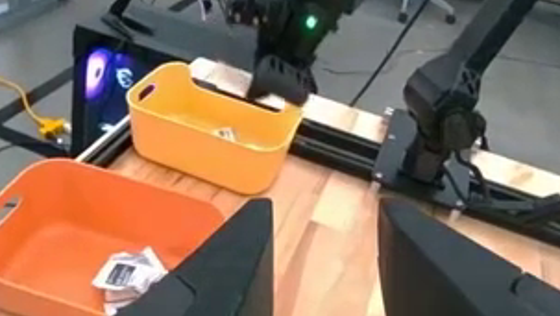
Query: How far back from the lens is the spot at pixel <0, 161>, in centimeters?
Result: About 196.3 cm from the camera.
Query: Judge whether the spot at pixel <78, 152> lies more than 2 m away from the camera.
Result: Nope
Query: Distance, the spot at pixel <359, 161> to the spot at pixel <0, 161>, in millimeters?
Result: Estimated: 1542 mm.
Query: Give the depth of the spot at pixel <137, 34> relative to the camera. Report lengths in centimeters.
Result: Estimated at 140.1 cm.
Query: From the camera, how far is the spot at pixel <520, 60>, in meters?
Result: It's roughly 3.594 m from the lens.
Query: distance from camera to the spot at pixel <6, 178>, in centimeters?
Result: It's about 190.1 cm away.
